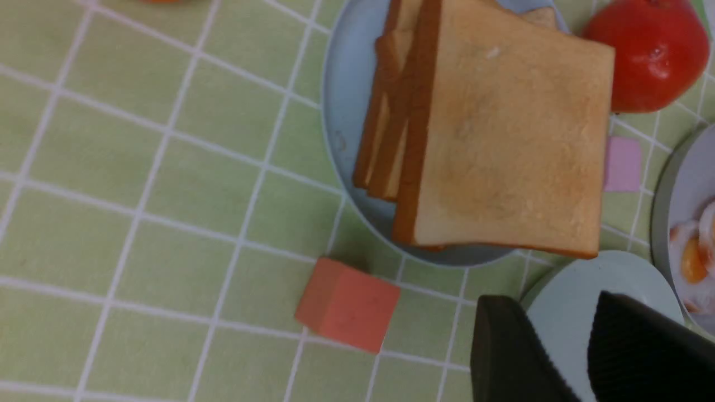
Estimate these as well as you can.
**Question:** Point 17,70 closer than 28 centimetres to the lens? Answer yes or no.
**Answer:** Yes

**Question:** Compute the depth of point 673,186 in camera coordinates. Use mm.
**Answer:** 393 millimetres or so.

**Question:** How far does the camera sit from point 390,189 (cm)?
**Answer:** 23.9 centimetres from the camera.

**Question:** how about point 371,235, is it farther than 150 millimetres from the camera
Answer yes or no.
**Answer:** Yes

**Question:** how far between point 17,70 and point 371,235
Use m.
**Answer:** They're about 0.185 metres apart.

